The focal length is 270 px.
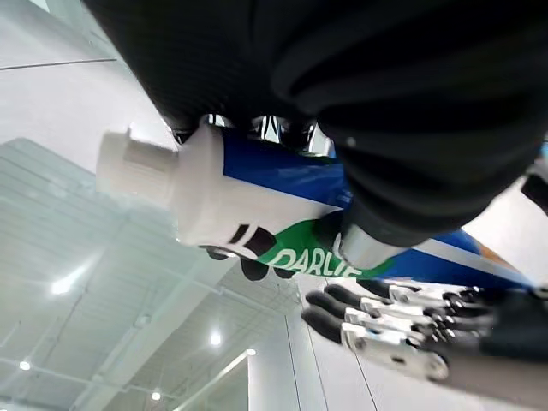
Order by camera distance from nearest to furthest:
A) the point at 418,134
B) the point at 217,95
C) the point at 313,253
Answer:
the point at 418,134
the point at 217,95
the point at 313,253

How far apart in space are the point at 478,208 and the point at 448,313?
9.8 centimetres

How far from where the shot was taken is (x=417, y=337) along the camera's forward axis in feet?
0.410

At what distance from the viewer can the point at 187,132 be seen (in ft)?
0.336

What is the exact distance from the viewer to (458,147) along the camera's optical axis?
51 millimetres

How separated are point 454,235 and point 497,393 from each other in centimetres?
6.5

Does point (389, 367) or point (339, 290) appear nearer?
point (389, 367)

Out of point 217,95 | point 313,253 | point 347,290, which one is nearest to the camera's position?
point 217,95

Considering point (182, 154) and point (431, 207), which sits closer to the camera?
point (431, 207)

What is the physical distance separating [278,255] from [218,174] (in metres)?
0.042

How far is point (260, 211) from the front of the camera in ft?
0.328

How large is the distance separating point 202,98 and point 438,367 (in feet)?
0.457

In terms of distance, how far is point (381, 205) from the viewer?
0.069 metres

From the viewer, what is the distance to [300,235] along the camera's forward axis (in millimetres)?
109

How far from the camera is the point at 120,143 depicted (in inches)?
3.62

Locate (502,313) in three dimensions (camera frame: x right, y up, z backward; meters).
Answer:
(0.101, -0.042, -0.122)

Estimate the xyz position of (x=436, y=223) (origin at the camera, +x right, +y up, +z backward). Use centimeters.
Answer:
(3.8, -0.1, -6.6)

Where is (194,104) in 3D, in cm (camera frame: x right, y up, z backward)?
(-2.7, 3.7, -8.6)

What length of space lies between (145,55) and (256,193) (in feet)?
0.165

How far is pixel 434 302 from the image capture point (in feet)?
0.493

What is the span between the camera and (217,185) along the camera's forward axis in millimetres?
92

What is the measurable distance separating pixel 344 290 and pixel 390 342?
0.178ft
